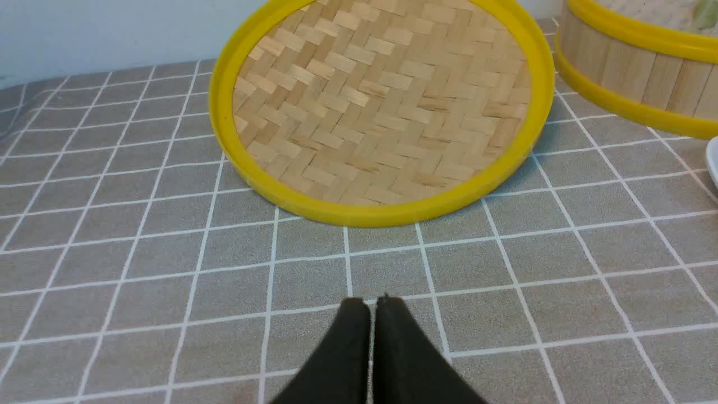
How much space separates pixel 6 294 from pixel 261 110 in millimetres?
208

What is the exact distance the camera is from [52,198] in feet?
1.26

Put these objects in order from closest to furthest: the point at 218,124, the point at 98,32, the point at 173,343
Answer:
1. the point at 173,343
2. the point at 218,124
3. the point at 98,32

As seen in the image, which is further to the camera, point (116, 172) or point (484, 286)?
point (116, 172)

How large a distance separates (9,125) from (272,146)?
0.940 feet

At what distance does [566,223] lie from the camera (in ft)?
1.05

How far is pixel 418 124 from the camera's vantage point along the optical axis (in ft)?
1.22

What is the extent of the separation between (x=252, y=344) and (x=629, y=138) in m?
0.31

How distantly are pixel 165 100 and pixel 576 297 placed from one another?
40.1 cm

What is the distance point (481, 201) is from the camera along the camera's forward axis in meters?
0.34

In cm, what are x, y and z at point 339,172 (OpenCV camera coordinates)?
(-1.5, -2.5, 35.7)

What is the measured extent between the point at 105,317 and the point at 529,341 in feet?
0.78

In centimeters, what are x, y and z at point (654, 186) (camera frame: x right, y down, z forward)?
(19.7, -1.5, 34.1)

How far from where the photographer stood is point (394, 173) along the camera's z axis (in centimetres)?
35.1

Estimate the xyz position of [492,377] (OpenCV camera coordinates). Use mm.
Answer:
(63, 82, 246)

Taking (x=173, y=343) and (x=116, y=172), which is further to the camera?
(x=116, y=172)

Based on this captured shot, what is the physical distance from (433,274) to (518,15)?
0.735 ft

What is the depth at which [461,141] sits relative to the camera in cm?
35.6

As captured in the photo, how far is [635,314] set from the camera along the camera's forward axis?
0.27 meters

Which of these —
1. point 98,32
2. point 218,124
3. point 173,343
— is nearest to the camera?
point 173,343

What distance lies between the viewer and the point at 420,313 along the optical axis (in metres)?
0.28

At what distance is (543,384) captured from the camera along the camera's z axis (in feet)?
0.79

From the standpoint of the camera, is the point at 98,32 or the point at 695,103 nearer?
the point at 695,103
